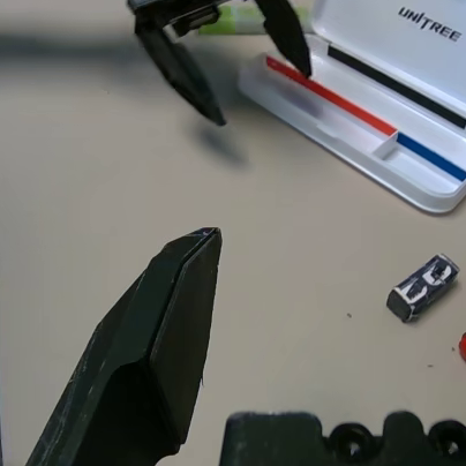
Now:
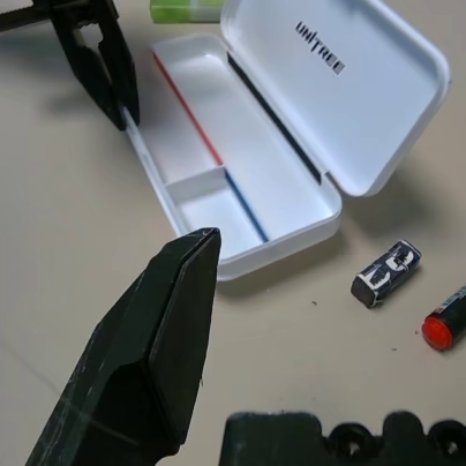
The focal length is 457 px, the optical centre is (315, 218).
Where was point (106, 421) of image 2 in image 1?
on the gripper
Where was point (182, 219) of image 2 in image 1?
hidden
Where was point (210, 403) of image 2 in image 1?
hidden
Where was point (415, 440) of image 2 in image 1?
on the gripper
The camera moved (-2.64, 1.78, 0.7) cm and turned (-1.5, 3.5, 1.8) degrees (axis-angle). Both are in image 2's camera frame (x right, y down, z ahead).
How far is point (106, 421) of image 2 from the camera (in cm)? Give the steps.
Match in image 1: it moves with the camera, so can't triangulate
Depth by eye ~ 7.0 cm
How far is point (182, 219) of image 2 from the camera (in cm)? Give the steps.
Match in image 1: hidden, so can't triangulate
Depth by eye ~ 24.2 cm
